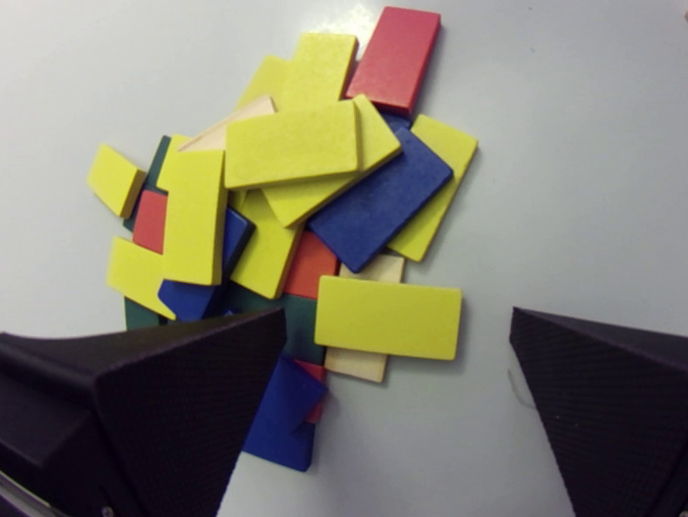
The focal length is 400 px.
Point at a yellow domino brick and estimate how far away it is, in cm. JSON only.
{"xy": [383, 317], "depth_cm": 11.2}
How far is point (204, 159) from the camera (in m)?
0.114
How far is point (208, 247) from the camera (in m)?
0.110
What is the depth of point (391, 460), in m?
0.115
